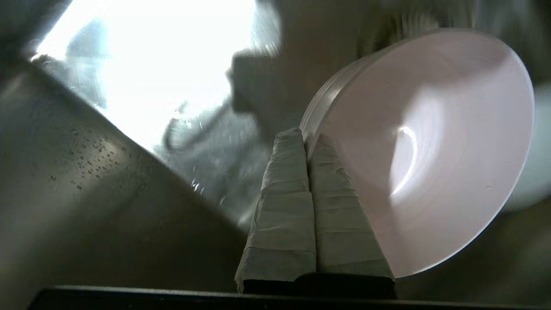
- pixel (493,21) camera distance (meters): 0.285
- viewer distance to pixel (439,13) (meters): 0.276
